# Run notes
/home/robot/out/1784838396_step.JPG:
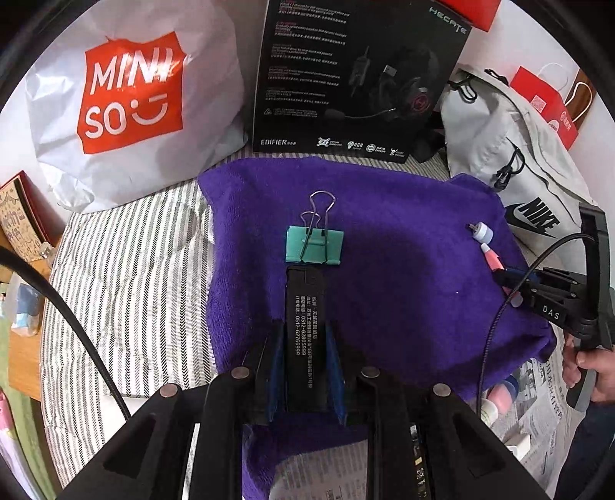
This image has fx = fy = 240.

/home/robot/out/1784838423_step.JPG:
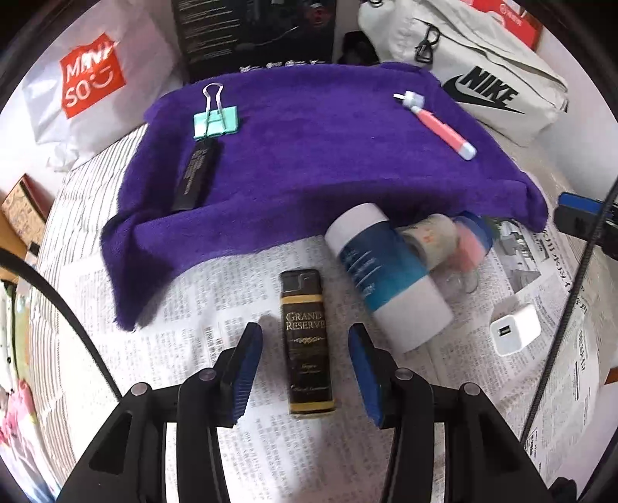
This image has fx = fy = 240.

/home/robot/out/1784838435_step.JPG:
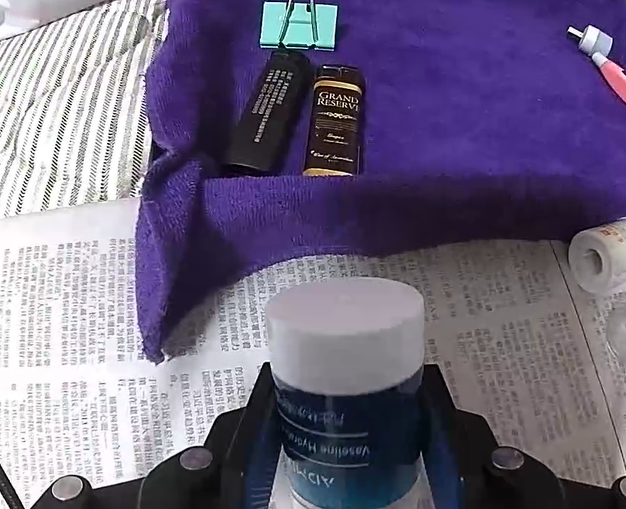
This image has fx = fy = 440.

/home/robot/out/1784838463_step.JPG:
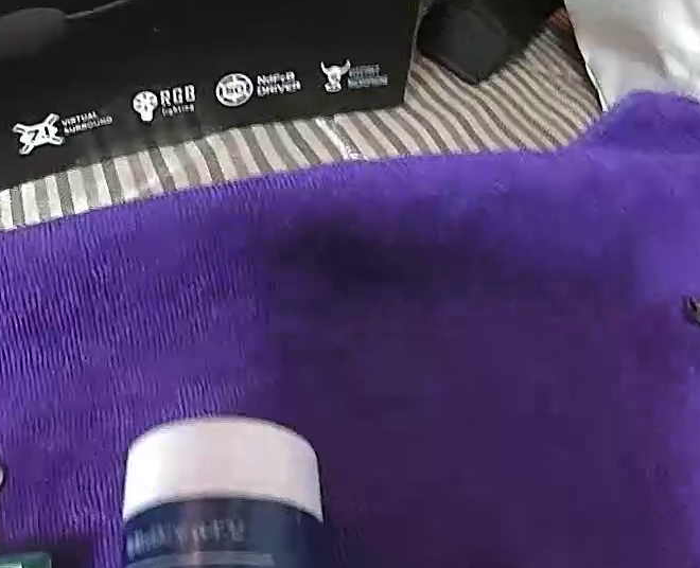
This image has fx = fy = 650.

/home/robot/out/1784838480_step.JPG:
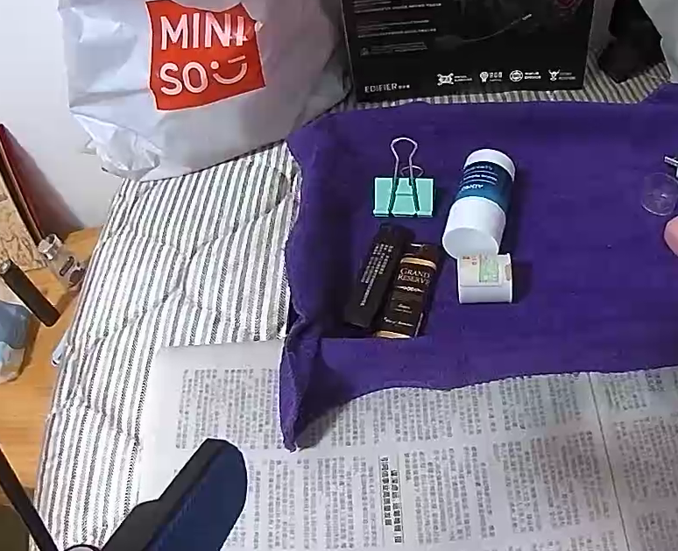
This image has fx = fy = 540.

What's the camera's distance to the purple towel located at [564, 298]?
Relative to the camera, the purple towel located at [564, 298] sits at a depth of 30.9 centimetres.
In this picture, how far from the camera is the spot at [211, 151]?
Measured from the camera, the spot at [211, 151] is 44.4 centimetres away.
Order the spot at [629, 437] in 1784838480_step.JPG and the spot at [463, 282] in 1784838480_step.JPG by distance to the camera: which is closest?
Of the spot at [629, 437] in 1784838480_step.JPG and the spot at [463, 282] in 1784838480_step.JPG, the lower depth value goes to the spot at [629, 437] in 1784838480_step.JPG.
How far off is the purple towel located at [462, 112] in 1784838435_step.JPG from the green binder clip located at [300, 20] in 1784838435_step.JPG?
A string stretched from the green binder clip located at [300, 20] in 1784838435_step.JPG to the purple towel located at [462, 112] in 1784838435_step.JPG would measure 10.3 centimetres.
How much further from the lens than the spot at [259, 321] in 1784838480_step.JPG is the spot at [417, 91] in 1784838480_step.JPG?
Taking the spot at [259, 321] in 1784838480_step.JPG as the reference, the spot at [417, 91] in 1784838480_step.JPG is farther away by 10.7 centimetres.
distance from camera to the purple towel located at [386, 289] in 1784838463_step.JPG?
Looking through the camera, the purple towel located at [386, 289] in 1784838463_step.JPG is about 16.4 centimetres away.
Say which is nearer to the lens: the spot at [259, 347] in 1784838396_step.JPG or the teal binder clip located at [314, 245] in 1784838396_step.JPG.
Looking at the spot at [259, 347] in 1784838396_step.JPG and the teal binder clip located at [314, 245] in 1784838396_step.JPG, what sits nearer the lens is the spot at [259, 347] in 1784838396_step.JPG.
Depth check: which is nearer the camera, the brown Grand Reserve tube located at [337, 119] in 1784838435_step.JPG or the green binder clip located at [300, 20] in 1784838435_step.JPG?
Looking at the brown Grand Reserve tube located at [337, 119] in 1784838435_step.JPG and the green binder clip located at [300, 20] in 1784838435_step.JPG, the camera sits closer to the brown Grand Reserve tube.
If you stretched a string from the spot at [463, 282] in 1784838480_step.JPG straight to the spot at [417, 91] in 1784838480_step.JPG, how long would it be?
A straight line from the spot at [463, 282] in 1784838480_step.JPG to the spot at [417, 91] in 1784838480_step.JPG would be 23.4 centimetres long.
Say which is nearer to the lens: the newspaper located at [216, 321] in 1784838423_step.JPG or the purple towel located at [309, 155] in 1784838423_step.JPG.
Weighing the newspaper located at [216, 321] in 1784838423_step.JPG against the purple towel located at [309, 155] in 1784838423_step.JPG for camera distance, the nearer is the newspaper.
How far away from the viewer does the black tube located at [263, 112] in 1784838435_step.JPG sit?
Relative to the camera, the black tube located at [263, 112] in 1784838435_step.JPG sits at a depth of 18.7 centimetres.
